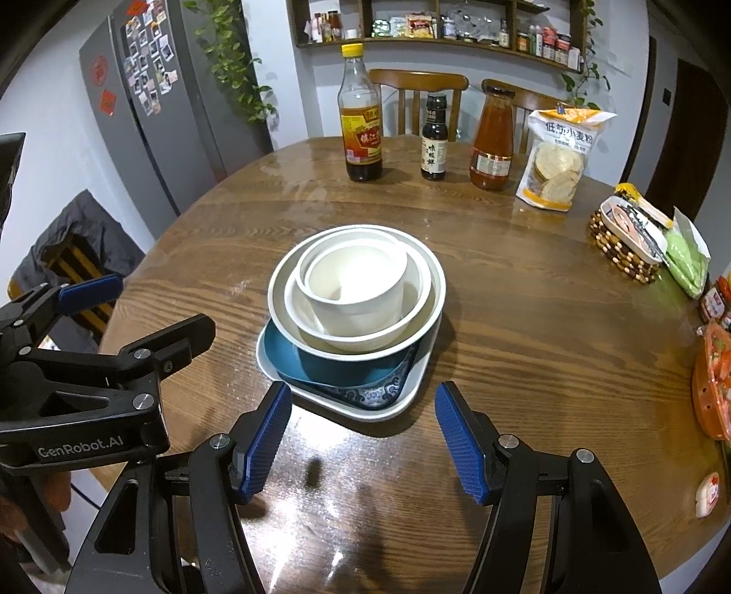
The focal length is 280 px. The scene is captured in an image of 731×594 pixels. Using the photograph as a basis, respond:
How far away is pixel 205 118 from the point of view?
2.737 ft

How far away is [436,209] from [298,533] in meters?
0.419

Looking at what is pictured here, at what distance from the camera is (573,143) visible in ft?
0.927

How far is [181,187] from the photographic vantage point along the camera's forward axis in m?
1.098

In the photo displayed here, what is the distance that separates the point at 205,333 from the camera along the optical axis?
0.376ft

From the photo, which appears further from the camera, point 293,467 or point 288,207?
point 288,207

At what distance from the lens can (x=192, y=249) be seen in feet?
1.241

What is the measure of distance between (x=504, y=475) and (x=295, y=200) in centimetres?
45.4

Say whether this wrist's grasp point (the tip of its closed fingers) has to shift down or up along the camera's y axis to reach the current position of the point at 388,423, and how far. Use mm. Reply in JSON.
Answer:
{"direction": "down", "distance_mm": 53}

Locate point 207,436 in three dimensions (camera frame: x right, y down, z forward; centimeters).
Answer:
(-14.1, 11.3, 20.9)

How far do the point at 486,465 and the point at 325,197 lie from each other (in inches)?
17.04

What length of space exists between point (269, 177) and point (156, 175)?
44.19 inches

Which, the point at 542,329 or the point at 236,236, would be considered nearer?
the point at 542,329

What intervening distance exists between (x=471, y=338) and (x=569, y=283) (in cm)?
17.4

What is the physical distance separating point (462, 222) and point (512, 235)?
0.242 ft

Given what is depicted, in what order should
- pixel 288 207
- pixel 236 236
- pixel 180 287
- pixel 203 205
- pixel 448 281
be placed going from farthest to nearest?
pixel 203 205 > pixel 288 207 > pixel 236 236 > pixel 180 287 > pixel 448 281

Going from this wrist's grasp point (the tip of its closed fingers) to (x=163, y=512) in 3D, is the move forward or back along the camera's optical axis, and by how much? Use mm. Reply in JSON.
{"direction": "back", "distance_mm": 80}

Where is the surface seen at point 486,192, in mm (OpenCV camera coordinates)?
(209, -202, 410)

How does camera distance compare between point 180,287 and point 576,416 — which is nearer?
point 576,416

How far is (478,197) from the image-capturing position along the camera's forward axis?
0.400m

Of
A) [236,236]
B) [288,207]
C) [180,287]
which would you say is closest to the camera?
[180,287]

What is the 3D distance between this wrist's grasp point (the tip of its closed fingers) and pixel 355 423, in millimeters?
101

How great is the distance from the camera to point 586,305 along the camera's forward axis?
0.262 meters

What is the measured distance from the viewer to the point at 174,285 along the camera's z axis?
332 millimetres

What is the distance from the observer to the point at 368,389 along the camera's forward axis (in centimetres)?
21.8

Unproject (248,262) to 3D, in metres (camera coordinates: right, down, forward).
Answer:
(-0.149, -0.065, 0.342)

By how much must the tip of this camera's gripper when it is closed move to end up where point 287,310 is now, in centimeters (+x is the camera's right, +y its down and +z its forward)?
(-5.7, -3.7, 7.4)
